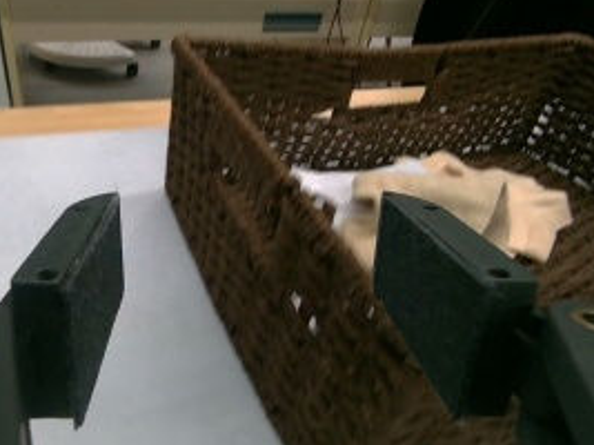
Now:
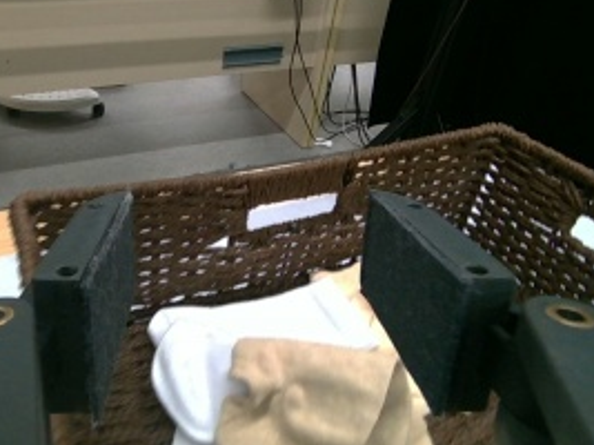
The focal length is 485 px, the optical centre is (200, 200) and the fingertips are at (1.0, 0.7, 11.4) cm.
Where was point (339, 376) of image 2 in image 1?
[453, 194]
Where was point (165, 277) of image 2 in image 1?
[276, 140]
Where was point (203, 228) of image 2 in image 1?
[315, 95]
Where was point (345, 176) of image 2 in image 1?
[438, 65]
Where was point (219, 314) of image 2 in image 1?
[324, 176]
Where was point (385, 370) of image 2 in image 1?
[495, 188]
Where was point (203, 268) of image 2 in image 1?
[309, 135]
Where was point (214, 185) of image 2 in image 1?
[332, 54]
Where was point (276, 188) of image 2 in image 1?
[381, 65]
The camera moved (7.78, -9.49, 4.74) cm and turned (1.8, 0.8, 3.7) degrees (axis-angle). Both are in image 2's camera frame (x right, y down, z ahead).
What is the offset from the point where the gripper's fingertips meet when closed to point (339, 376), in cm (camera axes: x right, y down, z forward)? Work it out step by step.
Match in image 1: (453, 194)
Lens distortion: small
With the camera's turn undone = (453, 194) rotated by (-1.8, -0.8, -3.7) degrees = (444, 193)
Disparity in y = 193 − 376 = -183 px
Pixels from centre = 193 − 200 = -7 px
Depth = (focal length × move down − pixels from centre × move ahead) / disparity = (485 × (-9.49) − (-7) × 4.74) / (-183) = (-4602.65 − (-33.18)) / (-183) = -4569.47 / (-183) = 25.0 cm
Right of the camera = (x − centre x) × depth / focal length = (339 − 200) × 25.0 / 485 = 7.2 cm
Down from the camera = (y − centre y) × depth / focal length = (376 − 200) × 25.0 / 485 = 9.1 cm
From the fingertips = (right, down, depth) − fingertips = (7.2, 9.1, 25.0) − (1.0, 0.7, 11.4) = (6.2, 8.4, 13.6) cm
Between the fingers? no
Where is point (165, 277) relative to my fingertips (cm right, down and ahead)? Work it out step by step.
Match in image 1: (276, 140)
Lens distortion: small
With the camera's turn undone = (276, 140) rotated by (-1.8, -0.8, -3.7) degrees = (265, 151)
Disparity in y = 151 − 277 = -126 px
Pixels from centre = 151 − 200 = -49 px
Depth = (focal length × move down − pixels from centre × move ahead) / disparity = (485 × (-9.49) − (-49) × 4.74) / (-126) = (-4602.65 − (-232.26)) / (-126) = -4370.39 / (-126) = 34.7 cm
Right of the camera = (x − centre x) × depth / focal length = (165 − 200) × 34.7 / 485 = -2.5 cm
Down from the camera = (y − centre y) × depth / focal length = (277 − 200) × 34.7 / 485 = 5.5 cm
From the fingertips = (right, down, depth) − fingertips = (-2.5, 5.5, 34.7) − (1.0, 0.7, 11.4) = (-3.5, 4.8, 23.3) cm
Between the fingers? no
